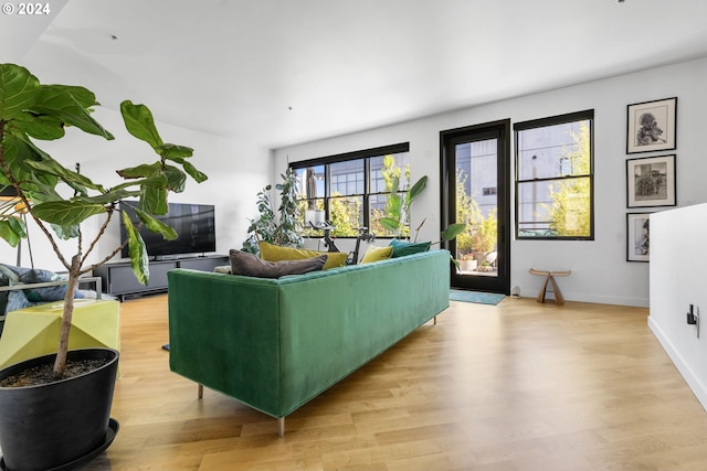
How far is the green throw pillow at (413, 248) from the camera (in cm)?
284.8
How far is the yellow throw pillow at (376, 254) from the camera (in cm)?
262.1
